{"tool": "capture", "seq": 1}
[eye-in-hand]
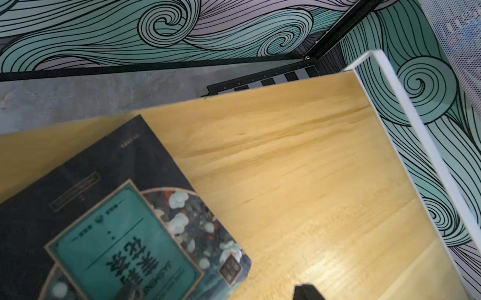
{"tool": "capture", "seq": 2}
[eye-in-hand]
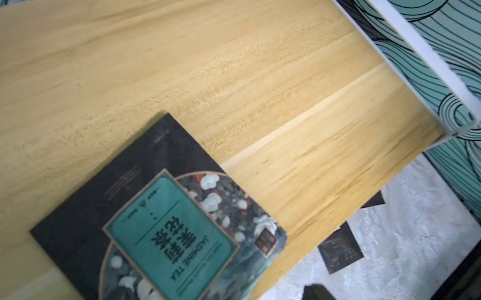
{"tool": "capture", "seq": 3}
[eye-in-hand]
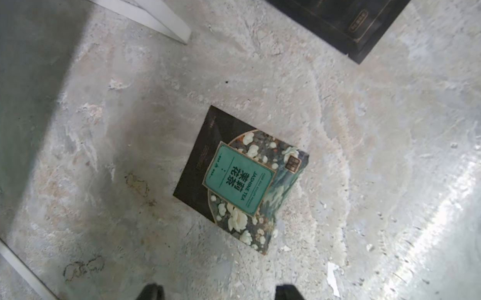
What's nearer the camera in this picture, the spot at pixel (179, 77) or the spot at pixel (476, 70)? the spot at pixel (476, 70)
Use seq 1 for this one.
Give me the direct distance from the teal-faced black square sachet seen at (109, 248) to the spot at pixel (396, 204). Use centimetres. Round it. 20 centimetres
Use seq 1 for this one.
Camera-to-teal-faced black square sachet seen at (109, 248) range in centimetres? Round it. 10 centimetres
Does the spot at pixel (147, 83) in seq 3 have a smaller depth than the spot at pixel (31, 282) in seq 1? no
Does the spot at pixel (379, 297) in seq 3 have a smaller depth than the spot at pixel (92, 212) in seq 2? no
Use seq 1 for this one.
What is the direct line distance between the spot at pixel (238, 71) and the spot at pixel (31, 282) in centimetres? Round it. 60 centimetres
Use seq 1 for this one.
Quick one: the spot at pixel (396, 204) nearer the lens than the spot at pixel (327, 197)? no
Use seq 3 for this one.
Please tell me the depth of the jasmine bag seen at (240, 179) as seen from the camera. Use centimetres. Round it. 21 centimetres
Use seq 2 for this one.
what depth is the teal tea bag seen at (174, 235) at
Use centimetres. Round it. 12 centimetres
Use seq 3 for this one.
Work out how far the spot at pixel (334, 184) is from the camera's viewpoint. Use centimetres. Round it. 19 centimetres
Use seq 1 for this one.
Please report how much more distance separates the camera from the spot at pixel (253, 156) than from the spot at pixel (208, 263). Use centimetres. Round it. 4 centimetres
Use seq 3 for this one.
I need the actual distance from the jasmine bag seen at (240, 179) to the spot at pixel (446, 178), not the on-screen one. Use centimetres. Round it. 13 centimetres
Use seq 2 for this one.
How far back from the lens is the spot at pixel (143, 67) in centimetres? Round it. 15 centimetres
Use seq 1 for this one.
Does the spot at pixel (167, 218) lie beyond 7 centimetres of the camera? yes
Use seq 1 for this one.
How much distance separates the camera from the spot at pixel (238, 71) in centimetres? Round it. 64 centimetres
